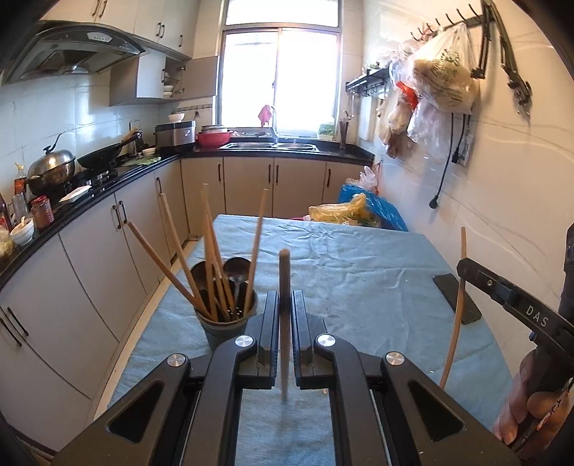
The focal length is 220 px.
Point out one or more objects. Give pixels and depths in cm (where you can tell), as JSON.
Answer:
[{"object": "blue-grey cloth", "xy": [358, 280], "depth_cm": 45.8}, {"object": "grey utensil holder", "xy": [225, 318]}, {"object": "wooden chopstick", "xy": [285, 322]}]

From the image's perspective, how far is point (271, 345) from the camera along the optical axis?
0.079 meters

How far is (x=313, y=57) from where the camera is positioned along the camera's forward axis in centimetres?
152.6

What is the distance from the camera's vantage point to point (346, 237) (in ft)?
2.005

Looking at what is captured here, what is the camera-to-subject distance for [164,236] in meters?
1.384

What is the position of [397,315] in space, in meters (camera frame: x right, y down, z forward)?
(0.218, 0.147, 0.371)

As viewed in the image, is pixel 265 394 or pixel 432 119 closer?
pixel 265 394

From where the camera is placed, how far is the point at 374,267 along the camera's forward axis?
0.498m

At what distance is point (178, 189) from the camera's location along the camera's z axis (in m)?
1.510

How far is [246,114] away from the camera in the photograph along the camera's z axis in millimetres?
1886

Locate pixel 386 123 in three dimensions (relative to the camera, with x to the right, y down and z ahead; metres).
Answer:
(0.548, -0.634, 0.985)

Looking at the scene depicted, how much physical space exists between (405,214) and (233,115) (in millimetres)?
1807

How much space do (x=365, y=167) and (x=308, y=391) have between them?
127.8 cm

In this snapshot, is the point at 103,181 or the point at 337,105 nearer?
the point at 103,181

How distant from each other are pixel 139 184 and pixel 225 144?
3.031 feet

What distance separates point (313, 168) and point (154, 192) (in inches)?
42.84

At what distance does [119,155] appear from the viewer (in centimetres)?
129.4

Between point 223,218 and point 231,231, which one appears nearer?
point 231,231
